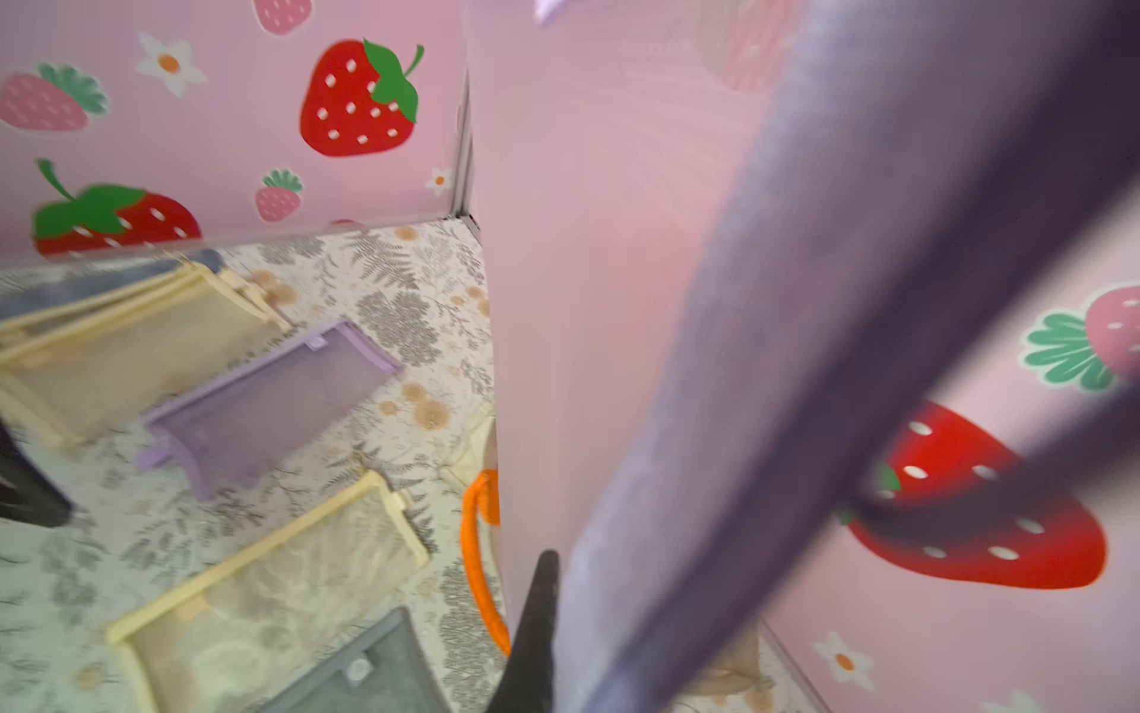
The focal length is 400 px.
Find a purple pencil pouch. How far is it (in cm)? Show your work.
Pixel: (231, 426)
Edge pixels: (243, 366), (288, 454)
Apparent size = sqrt((288 - 243)^2 + (454 - 366)^2) = 99 px
Physical size: about 11.6 cm
Depth = focal length * physical size / apparent size = 400 * 11.6 / 99 = 46.9 cm
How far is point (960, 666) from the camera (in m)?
0.385
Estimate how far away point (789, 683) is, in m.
0.490
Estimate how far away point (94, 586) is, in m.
0.344
